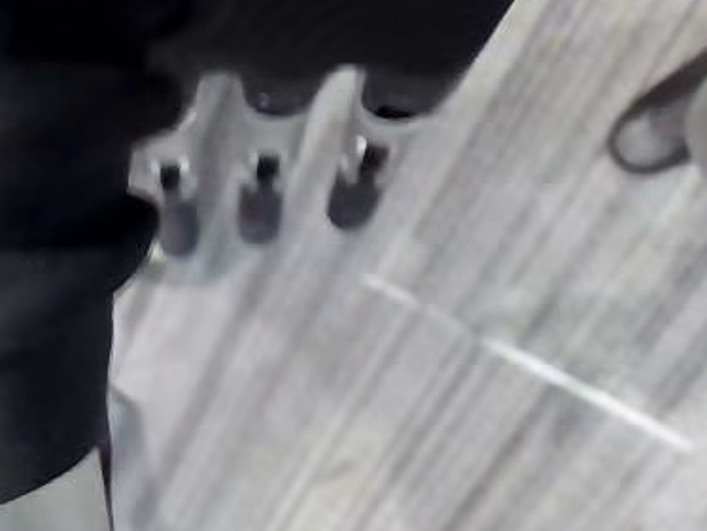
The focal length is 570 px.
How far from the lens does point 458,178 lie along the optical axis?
1.972 feet

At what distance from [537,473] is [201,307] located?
1.329ft

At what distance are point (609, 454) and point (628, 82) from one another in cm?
34.4

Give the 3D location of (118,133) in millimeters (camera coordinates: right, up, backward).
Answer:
(-22, 13, -52)

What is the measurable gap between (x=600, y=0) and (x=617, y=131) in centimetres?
11.5

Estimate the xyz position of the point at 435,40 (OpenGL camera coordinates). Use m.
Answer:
(0.011, 0.031, -0.086)

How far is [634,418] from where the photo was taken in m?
0.589

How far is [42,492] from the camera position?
0.054 meters

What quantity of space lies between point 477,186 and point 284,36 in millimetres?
544

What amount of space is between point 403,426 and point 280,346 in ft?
0.527

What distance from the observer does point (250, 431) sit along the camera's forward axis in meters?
0.674

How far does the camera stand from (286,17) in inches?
2.69

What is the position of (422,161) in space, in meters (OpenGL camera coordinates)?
(0.066, 0.104, -0.607)

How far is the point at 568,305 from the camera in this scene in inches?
23.32

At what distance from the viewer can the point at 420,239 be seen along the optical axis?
61.3cm

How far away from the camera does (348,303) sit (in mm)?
634

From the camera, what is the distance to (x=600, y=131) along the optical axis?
57.4cm
